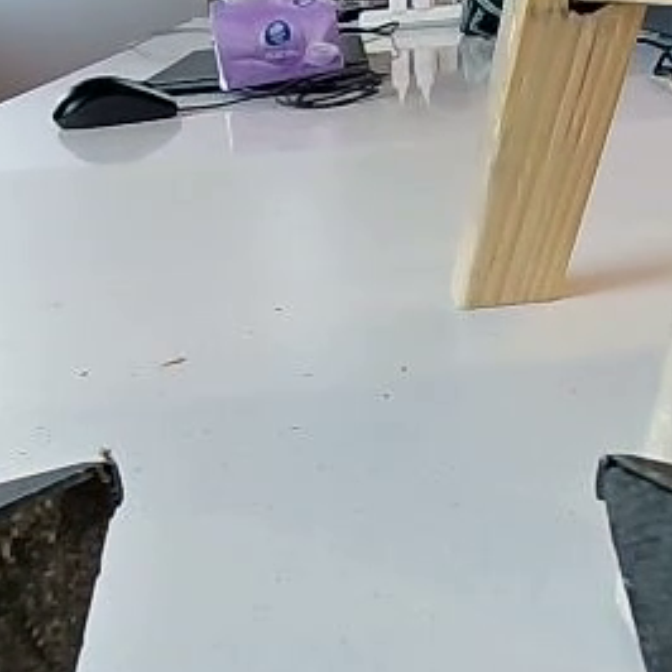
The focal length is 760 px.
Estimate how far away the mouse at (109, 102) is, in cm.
70.7
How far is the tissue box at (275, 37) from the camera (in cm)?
74.1
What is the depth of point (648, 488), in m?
0.086
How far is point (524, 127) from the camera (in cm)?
25.9
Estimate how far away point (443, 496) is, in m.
0.200
